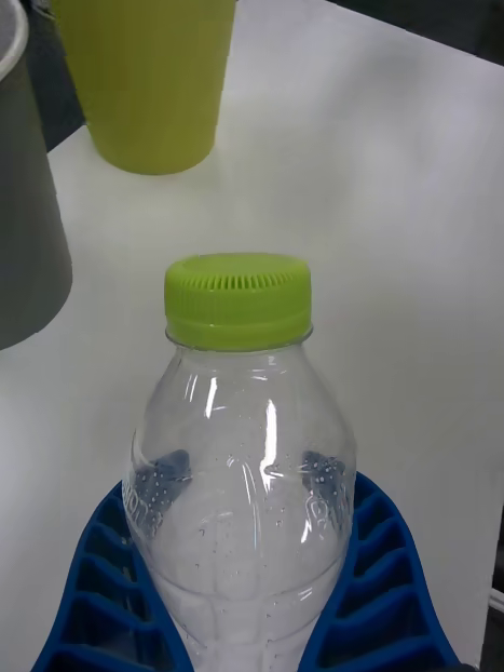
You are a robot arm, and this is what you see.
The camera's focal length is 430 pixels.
Tell me how far into the scene the point at (248, 31) sits, measured from the camera. Answer: Roughly 71.7cm.
How far does the point at (445, 138) lie from the point of view of this shot? Answer: Roughly 64.0cm.
Would the point at (46, 488) be more than 20cm from the camera in this shot? Return a boolean. Answer: True
The point at (445, 138) is how far from the point at (481, 245)? Answer: Roughly 21.2cm.
